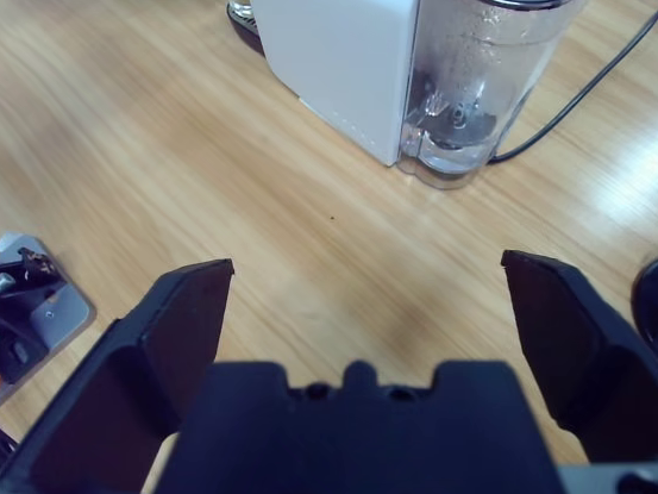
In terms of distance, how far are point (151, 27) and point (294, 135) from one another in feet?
0.78

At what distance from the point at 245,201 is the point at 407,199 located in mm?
149

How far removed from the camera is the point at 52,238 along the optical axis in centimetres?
33.8

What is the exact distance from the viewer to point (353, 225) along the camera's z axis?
31.8cm

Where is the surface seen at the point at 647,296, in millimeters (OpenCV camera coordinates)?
(258, 39, 262)

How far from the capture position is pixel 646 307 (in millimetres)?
258

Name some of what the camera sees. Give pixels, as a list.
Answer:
- black cord [599,79]

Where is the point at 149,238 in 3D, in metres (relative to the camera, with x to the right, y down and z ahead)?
(-0.159, -0.007, 0.329)

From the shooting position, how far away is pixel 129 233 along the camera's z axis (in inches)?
13.11

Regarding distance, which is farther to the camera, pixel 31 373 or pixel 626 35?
pixel 626 35

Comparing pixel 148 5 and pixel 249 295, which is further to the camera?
pixel 148 5

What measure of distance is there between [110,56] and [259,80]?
0.18 m

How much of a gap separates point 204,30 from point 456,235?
370mm

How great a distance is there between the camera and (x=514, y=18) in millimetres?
181

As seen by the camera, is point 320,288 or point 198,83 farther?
point 198,83

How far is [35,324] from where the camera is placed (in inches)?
11.61

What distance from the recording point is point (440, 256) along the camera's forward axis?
0.30m

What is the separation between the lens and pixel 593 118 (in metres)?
0.34
